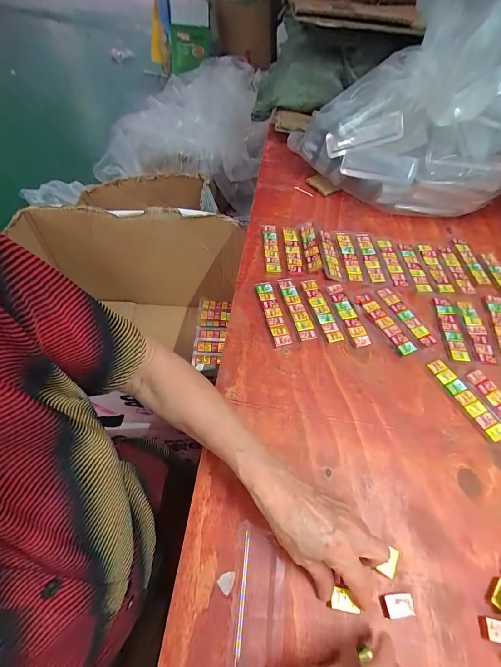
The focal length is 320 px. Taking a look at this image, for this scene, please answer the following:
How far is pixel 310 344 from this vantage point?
1.542 feet

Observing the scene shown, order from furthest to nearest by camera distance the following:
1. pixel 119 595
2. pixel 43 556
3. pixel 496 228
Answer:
1. pixel 496 228
2. pixel 119 595
3. pixel 43 556

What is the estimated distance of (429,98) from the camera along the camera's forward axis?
54.2 centimetres

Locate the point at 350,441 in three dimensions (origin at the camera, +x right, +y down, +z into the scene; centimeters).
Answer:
(12.2, 13.2, 39.3)

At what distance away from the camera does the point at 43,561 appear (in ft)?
0.74

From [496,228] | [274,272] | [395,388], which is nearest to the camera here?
[395,388]

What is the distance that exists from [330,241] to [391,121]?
259 millimetres

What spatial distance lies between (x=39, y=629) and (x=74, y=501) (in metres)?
0.08

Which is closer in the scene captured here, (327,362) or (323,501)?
(323,501)

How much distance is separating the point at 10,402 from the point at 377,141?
2.318ft

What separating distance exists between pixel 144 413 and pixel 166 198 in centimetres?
85.2

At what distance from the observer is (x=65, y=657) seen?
0.24 meters

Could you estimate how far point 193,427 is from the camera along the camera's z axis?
337 mm

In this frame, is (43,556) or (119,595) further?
(119,595)

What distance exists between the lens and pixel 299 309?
0.50m

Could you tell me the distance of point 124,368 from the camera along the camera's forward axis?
31.3 centimetres

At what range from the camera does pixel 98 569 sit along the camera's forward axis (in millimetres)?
263

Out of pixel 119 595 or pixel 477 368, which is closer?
pixel 119 595

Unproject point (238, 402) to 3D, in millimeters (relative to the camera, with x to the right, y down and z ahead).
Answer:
(-15, 88, 414)

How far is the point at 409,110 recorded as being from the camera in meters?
0.60

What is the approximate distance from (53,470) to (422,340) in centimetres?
47.8

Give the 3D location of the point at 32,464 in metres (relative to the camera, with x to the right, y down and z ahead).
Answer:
(-0.155, 0.093, 0.229)

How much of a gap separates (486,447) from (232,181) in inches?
54.06
